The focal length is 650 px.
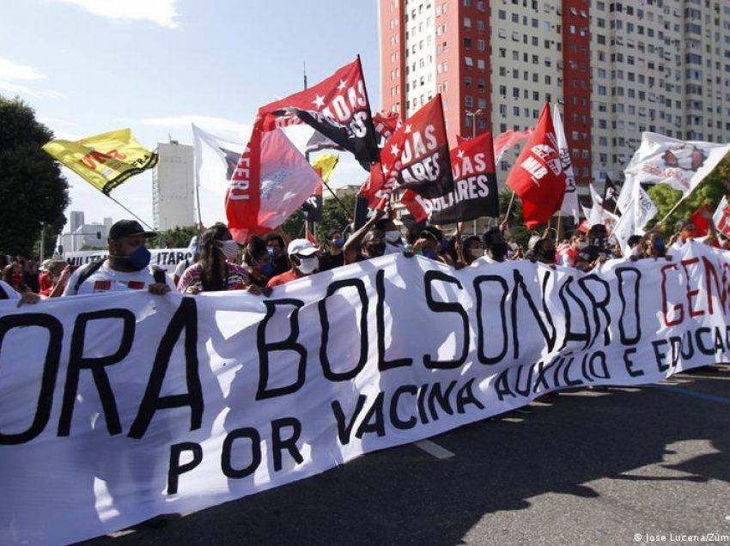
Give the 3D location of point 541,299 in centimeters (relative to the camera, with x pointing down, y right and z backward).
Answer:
(25, 169, -620)

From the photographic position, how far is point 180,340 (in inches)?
158

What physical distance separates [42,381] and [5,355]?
9.1 inches

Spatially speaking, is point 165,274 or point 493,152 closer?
point 165,274

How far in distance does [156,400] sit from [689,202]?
50.7m

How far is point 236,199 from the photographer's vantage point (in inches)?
288

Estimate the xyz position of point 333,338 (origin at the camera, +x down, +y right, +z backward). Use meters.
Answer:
(0.48, -0.23, -4.73)

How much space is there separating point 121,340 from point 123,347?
42 mm

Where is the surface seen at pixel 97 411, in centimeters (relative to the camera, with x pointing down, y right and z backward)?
(78, -151, -365)

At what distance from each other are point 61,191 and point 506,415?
31186 millimetres

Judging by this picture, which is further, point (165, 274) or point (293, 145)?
point (293, 145)

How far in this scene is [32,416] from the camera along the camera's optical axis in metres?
3.46

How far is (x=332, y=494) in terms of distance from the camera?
403 cm

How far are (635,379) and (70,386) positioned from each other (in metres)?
5.34

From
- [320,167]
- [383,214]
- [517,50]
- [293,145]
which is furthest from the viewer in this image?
[517,50]

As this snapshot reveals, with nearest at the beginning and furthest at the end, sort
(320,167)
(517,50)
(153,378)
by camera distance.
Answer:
(153,378) < (320,167) < (517,50)

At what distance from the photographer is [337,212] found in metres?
73.4

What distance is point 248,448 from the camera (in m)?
4.11

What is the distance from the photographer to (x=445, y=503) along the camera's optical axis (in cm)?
381

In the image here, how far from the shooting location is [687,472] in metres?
4.19

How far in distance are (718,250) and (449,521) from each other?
6.13 metres

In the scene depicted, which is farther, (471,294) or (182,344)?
(471,294)

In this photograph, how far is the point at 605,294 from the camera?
6.75 m
